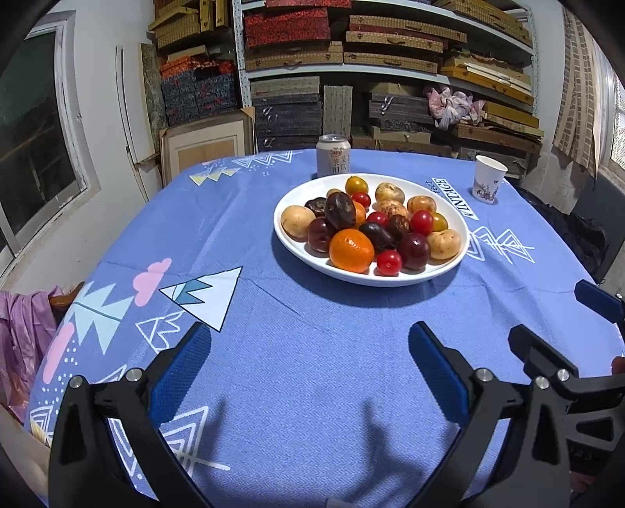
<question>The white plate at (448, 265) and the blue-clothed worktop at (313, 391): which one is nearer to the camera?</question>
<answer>The blue-clothed worktop.</answer>
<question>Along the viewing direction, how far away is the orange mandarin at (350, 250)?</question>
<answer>About 23.0 centimetres.</answer>
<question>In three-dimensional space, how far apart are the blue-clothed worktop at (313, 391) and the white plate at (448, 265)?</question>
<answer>About 17.2 centimetres.</answer>
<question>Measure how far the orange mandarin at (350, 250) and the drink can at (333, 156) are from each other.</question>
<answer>About 24.8 centimetres.</answer>
